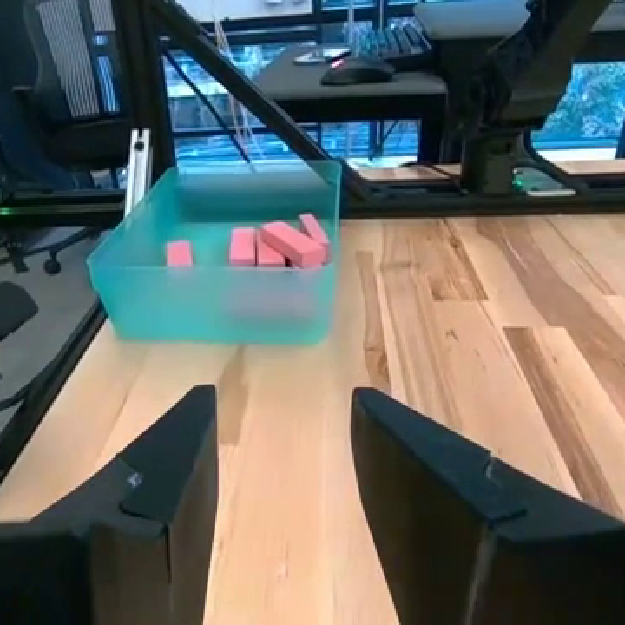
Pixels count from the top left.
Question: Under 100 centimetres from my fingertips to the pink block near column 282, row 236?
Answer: yep

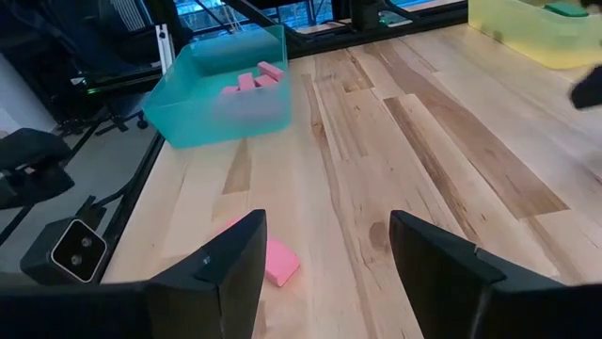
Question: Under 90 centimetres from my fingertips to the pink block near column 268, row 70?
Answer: yep

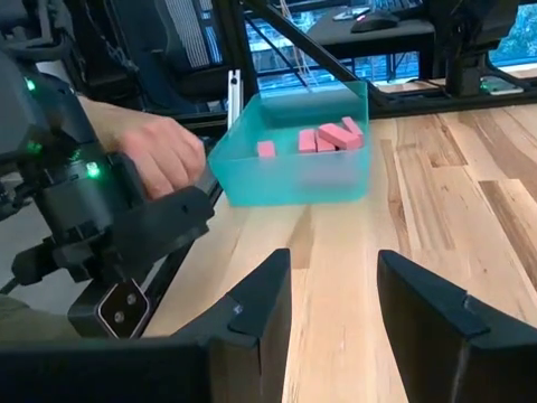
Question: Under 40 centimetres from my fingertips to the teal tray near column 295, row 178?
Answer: yep

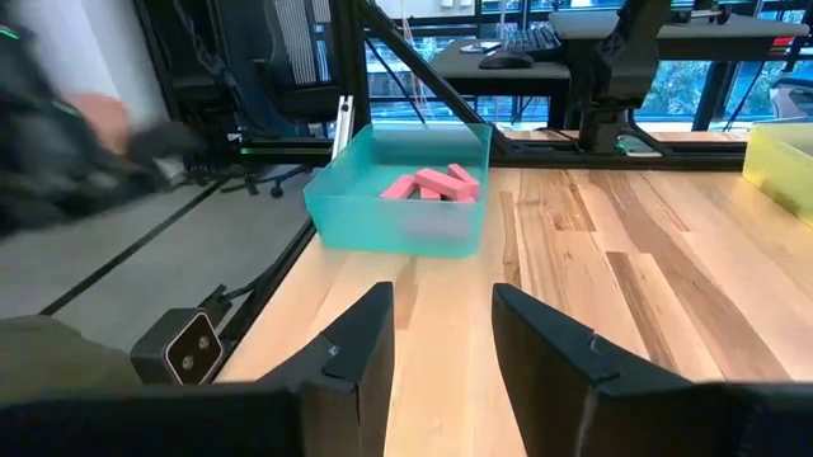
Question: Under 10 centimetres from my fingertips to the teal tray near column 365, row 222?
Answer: nope

